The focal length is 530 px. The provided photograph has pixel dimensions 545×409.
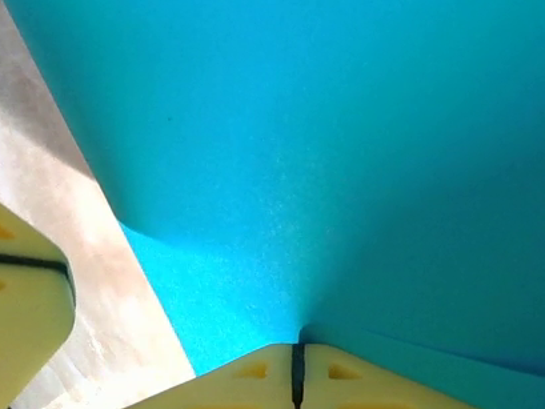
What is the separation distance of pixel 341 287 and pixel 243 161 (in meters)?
0.025

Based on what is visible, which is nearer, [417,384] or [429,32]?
[429,32]

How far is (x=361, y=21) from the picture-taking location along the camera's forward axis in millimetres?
60

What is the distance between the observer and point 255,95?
7.7 cm

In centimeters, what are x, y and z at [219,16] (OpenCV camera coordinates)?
(-0.8, -2.7, 7.6)

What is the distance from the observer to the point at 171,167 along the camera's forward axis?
0.328ft

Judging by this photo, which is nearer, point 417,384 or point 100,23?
point 417,384

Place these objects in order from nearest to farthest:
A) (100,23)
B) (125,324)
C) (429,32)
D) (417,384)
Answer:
(429,32) → (417,384) → (100,23) → (125,324)

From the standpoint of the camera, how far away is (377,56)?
6.0 centimetres

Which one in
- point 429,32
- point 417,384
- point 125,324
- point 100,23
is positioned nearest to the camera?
point 429,32

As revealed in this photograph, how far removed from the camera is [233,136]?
0.084 metres

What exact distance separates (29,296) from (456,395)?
7.0 centimetres

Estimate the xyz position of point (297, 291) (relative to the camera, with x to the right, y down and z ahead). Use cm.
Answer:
(0.4, 1.4, 8.9)

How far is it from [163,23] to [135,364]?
0.361 feet

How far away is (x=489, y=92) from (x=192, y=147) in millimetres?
55

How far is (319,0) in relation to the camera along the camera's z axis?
0.062 meters

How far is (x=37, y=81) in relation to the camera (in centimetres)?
13.1

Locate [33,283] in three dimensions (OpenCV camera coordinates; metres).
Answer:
(-0.041, 0.013, 0.093)

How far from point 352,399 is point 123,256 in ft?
0.268

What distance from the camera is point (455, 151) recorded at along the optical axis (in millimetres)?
59

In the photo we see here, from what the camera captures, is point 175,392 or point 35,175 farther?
point 35,175

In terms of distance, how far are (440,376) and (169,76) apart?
0.064 metres

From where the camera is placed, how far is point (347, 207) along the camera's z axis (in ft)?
0.241
